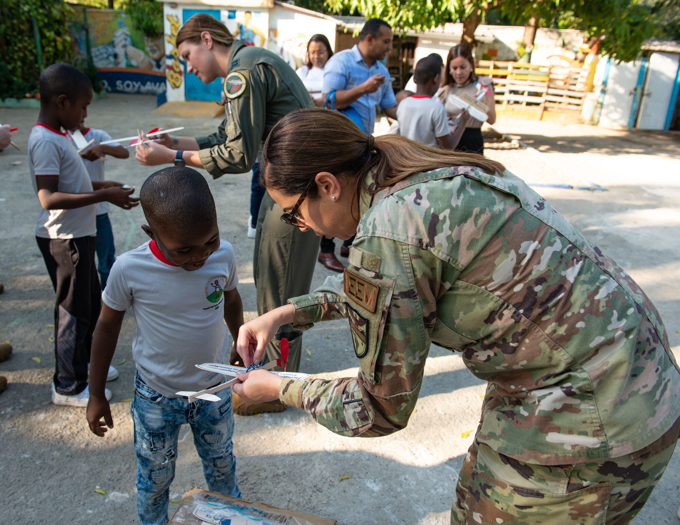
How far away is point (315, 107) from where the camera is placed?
4.52ft

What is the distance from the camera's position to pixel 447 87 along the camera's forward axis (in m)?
5.25

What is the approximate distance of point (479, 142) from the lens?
5.34m

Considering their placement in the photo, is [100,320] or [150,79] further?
[150,79]

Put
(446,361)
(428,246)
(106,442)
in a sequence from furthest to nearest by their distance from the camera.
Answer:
(446,361) > (106,442) > (428,246)

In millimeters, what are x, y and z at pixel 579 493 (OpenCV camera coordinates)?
(592, 571, 1225)

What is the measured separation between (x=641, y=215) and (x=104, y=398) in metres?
7.16

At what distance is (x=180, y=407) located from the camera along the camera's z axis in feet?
6.03

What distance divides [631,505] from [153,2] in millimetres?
21482

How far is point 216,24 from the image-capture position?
2.82 meters

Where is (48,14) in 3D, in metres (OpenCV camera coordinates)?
(-7.62, -6.49, 12.98)

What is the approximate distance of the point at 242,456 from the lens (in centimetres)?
251

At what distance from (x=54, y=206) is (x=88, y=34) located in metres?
18.2

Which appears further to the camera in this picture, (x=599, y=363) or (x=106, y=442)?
(x=106, y=442)

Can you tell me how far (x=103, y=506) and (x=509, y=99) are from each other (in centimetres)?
1682

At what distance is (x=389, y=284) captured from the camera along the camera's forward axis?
114cm

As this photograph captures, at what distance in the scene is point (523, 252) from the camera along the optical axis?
3.74 ft

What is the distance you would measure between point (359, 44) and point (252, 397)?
12.3 feet

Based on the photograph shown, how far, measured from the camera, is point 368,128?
14.9 feet

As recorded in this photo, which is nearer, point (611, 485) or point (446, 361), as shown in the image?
point (611, 485)

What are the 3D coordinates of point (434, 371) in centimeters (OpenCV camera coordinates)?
(64, 74, 337)

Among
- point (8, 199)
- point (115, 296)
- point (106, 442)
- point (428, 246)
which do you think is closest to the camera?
point (428, 246)

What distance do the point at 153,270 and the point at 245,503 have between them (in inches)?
34.2
